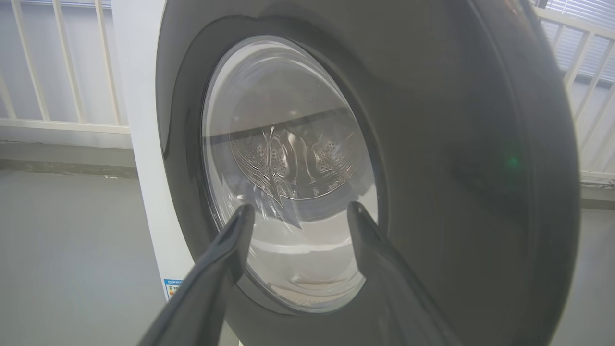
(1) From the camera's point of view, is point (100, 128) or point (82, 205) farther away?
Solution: point (100, 128)
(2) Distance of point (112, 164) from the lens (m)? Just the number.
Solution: 1.086
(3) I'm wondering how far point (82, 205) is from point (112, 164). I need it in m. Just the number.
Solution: 0.260
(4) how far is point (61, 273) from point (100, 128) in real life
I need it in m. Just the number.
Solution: 0.732
